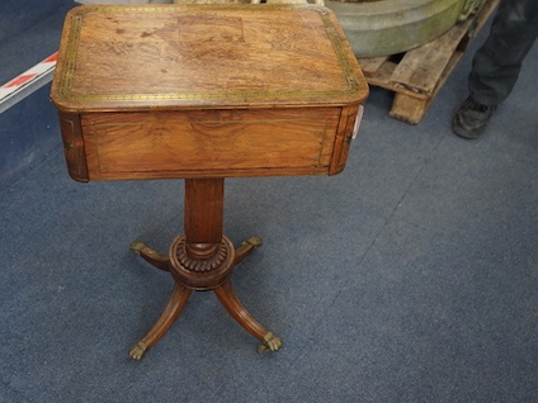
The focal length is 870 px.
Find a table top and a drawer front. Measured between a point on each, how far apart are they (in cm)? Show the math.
Table top: at (203, 58), depth ≈ 155.9 cm
Drawer front: at (211, 143), depth ≈ 153.1 cm
Gap in the image plane ≈ 15.4 cm
Depth gap = 155.9 - 153.1 = 2.8 cm
Straight-line distance = √(gap in the image plane² + depth gap²) = √(15.4² + 2.8²) = 15.7 cm
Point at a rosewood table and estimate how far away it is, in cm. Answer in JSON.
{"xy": [206, 117], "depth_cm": 149.2}
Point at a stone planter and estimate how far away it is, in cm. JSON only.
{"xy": [402, 18], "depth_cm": 268.9}
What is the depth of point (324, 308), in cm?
212.0
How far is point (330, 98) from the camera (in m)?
1.482
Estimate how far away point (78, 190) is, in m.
2.427
